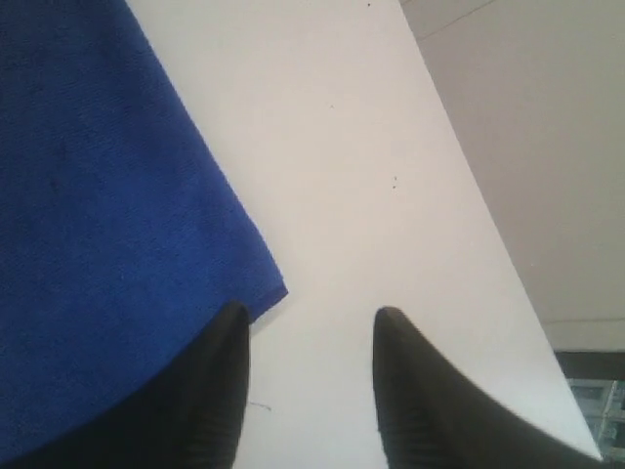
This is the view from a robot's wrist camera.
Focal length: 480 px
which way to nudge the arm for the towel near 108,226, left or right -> left
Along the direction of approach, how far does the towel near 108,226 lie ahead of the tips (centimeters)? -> about 5.2 cm
